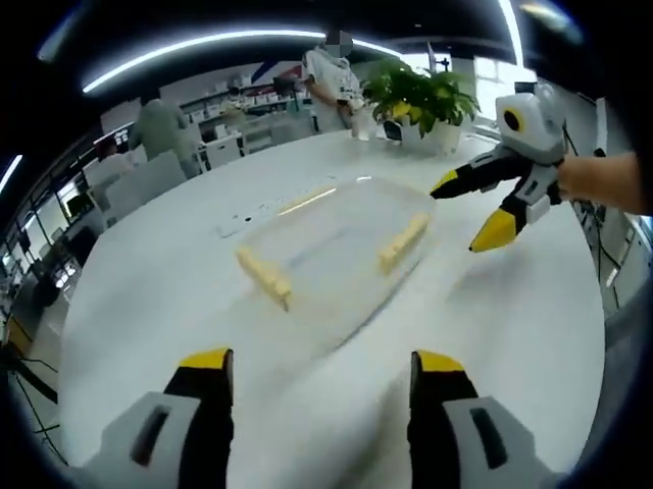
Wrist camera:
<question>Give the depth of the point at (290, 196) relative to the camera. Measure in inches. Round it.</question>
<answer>16 in</answer>
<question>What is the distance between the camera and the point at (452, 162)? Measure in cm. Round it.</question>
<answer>52 cm</answer>
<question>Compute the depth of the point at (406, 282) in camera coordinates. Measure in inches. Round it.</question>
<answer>8 in</answer>
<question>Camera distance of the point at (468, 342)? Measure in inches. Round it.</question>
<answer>6 in</answer>
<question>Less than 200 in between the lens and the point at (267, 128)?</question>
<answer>Yes</answer>
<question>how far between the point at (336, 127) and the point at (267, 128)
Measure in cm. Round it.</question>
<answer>165 cm</answer>
